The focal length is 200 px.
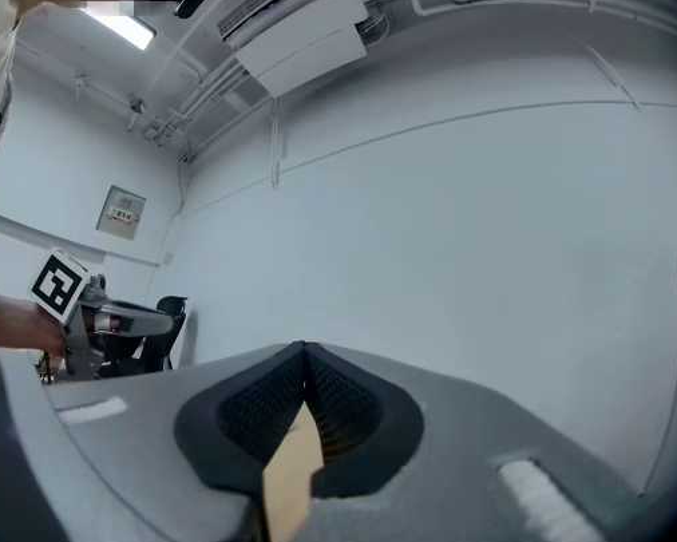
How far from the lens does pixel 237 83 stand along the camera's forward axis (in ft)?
3.941

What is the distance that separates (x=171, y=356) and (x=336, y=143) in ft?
7.651

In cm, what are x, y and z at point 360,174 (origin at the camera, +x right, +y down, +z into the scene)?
(12.9, -51.3, 102.2)

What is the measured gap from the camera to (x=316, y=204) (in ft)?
3.632

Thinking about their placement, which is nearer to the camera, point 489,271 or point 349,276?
point 489,271

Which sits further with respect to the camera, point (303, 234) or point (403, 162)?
point (303, 234)

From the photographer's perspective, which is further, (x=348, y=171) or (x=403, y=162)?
(x=348, y=171)

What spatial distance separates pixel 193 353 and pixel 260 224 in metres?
1.209

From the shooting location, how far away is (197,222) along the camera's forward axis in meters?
1.691

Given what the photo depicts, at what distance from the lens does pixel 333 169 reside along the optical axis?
1.104 m

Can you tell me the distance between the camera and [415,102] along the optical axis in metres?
0.951

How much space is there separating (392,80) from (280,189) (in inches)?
43.34

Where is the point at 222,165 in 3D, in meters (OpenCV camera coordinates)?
(-1.175, -1.084, 1.702)

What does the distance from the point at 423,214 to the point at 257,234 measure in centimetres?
100.2

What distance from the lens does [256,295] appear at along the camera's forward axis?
1.170 m

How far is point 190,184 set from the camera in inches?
79.01

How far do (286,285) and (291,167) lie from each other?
0.812 meters

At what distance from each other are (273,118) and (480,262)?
1737 millimetres

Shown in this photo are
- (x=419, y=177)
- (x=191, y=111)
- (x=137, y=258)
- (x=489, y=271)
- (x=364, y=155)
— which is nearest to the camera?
(x=489, y=271)

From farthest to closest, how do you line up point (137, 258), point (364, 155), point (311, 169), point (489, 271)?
point (137, 258), point (311, 169), point (364, 155), point (489, 271)

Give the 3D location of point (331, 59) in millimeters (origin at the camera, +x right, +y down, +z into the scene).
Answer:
(8, -1423, 961)

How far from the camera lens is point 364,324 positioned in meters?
0.875

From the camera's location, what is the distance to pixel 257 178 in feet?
4.549
